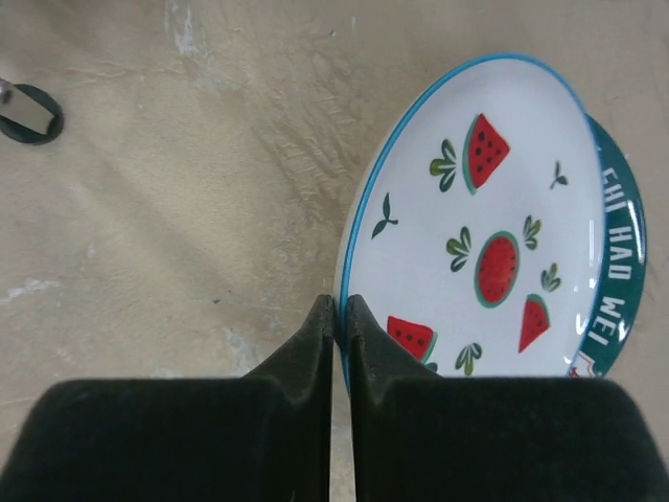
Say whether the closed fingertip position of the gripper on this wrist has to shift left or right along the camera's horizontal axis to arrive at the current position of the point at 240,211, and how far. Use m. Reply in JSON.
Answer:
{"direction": "left", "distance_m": 0.048}

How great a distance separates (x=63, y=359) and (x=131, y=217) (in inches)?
2.84

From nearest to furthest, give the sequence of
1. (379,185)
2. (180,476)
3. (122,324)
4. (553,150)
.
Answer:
(180,476) → (379,185) → (122,324) → (553,150)

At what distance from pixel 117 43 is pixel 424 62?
0.151 meters

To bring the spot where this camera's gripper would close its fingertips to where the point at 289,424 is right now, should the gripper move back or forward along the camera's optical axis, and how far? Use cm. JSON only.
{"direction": "back", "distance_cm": 10.4}

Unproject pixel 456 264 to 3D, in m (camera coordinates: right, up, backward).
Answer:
(0.058, -0.004, -0.207)

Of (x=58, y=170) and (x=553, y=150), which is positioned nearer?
(x=58, y=170)

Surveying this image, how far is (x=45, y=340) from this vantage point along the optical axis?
0.183 meters

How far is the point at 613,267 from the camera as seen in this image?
0.834 feet

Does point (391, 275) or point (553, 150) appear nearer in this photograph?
point (391, 275)

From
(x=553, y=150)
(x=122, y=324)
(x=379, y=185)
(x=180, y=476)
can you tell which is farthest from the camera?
(x=553, y=150)

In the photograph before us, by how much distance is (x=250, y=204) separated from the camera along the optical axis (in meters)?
0.204

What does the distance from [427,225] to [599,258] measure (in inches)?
5.43

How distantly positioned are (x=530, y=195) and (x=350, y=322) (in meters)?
0.159

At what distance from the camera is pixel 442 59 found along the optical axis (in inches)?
8.91

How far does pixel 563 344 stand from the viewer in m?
0.255

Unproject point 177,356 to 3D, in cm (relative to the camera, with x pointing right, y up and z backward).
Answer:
(-8.1, -4.9, -20.2)

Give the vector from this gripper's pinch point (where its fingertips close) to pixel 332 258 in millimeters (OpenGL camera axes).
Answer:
(-3, 15, -71)

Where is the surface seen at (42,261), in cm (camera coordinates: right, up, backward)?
(-13.2, -0.2, -17.9)

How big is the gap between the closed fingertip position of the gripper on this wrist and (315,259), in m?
0.071

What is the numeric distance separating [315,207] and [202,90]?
0.252 ft

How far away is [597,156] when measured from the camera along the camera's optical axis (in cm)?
23.5

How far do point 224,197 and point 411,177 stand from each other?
3.54 inches

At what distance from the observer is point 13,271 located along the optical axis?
176 mm

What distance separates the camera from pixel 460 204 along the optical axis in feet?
0.659

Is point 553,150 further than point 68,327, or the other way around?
point 553,150

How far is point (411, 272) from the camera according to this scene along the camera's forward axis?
0.190m
